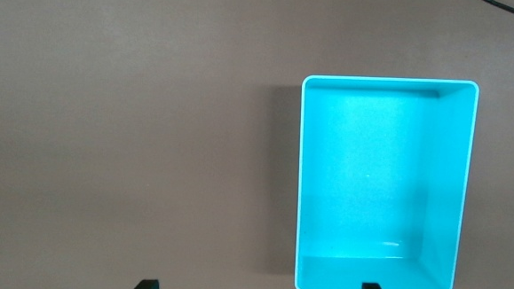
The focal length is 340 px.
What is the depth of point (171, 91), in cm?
55.4
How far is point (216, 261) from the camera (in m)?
0.609
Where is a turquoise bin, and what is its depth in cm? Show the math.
Position in the image: (385, 142)
Opposite edges: (299, 183), (465, 189)
Apparent size = √((465 − 299)² + (189 − 183)²) = 166 px
True size ≈ 25.2 cm
Depth = focal length × true size / apparent size = 340 × 25.2 / 166 = 51.6 cm
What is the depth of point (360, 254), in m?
0.606
